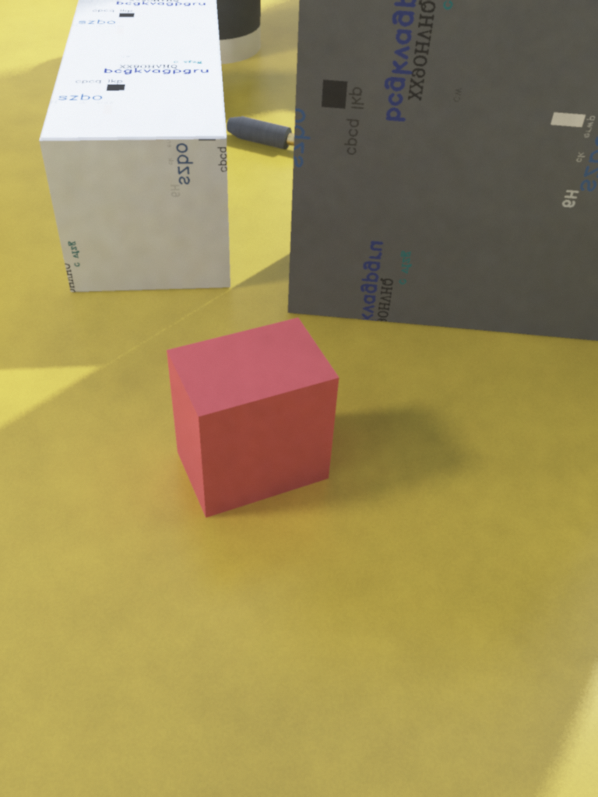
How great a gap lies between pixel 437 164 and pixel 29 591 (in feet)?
0.627

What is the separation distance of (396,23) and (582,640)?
192 millimetres

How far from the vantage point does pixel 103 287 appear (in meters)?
0.327

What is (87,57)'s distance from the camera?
1.084 ft

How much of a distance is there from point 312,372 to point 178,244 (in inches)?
4.50

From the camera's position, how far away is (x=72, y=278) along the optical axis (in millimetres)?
322

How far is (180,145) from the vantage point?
0.937 ft

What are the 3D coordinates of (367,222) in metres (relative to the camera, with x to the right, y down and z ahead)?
(0.025, -0.065, 0.289)

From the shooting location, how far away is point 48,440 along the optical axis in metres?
0.269

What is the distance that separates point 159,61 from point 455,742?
0.283m

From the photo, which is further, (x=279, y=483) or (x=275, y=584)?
(x=279, y=483)

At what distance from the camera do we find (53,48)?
1.667 ft

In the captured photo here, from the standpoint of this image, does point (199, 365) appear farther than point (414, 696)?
Yes

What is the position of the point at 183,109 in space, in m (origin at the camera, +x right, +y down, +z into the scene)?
(-0.044, -0.111, 0.300)

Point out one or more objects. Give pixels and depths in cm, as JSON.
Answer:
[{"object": "block", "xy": [252, 414], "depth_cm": 22.4}]

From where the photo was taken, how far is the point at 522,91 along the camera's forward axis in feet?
0.821

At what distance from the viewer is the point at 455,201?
280 millimetres
